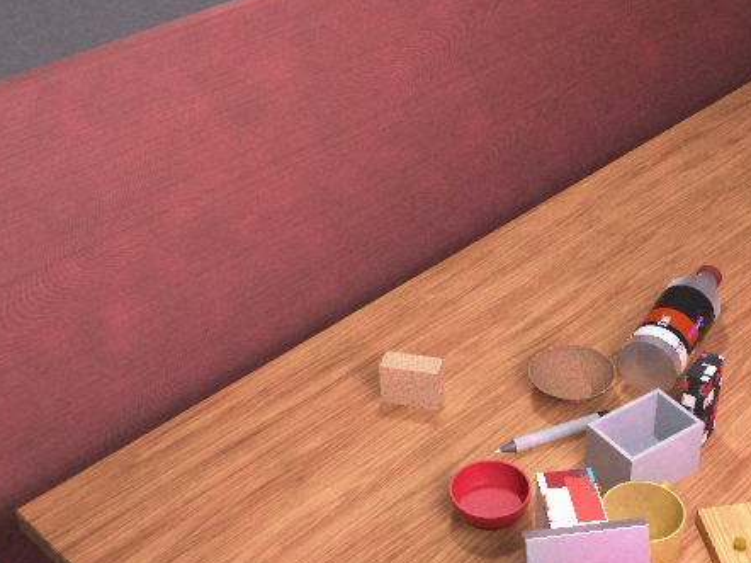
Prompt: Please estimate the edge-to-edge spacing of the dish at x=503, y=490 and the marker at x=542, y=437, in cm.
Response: Approx. 4.0 cm.

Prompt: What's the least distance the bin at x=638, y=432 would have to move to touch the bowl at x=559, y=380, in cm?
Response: Approx. 5.8 cm.

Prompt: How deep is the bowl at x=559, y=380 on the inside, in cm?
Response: Approx. 2.6 cm.

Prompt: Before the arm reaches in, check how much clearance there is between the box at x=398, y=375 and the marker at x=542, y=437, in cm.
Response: Approx. 9.5 cm.

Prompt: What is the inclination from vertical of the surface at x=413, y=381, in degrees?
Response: Approx. 0 deg.

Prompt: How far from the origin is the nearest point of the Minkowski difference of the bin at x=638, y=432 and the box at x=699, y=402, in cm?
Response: Approx. 0.6 cm.

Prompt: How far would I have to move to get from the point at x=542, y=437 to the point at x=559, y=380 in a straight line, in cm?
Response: Approx. 10.8 cm.

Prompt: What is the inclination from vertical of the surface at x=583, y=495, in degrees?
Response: Approx. 90 deg.

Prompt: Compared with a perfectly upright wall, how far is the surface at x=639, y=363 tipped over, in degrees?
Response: Approx. 0 deg.

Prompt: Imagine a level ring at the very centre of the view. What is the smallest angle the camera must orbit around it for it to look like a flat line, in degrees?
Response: Approx. 34 deg.

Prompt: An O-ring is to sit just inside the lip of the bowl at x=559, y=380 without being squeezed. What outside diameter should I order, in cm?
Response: Approx. 9.2 cm.

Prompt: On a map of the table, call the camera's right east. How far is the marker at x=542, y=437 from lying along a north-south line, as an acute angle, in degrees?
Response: Approx. 73 deg.

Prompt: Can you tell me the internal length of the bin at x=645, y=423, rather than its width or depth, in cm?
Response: Approx. 8.4 cm.

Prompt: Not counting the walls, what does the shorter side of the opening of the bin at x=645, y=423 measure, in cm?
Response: Approx. 5.6 cm.

